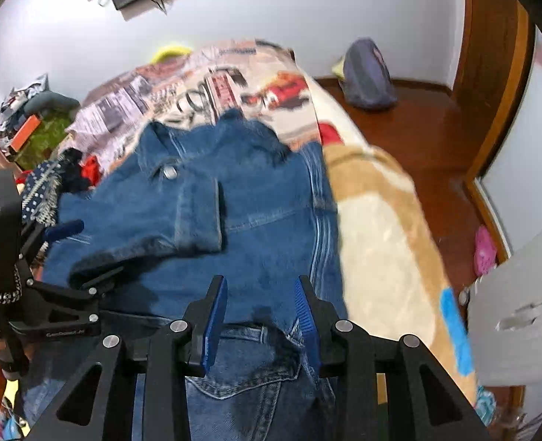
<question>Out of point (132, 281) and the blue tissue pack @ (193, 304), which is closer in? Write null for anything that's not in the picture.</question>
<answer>null</answer>
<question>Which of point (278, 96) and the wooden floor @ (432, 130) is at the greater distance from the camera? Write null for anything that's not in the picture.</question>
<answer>the wooden floor @ (432, 130)</answer>
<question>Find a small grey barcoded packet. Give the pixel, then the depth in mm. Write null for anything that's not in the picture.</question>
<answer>null</answer>
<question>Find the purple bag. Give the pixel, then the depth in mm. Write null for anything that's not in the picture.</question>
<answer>(369, 78), 1068 mm</answer>
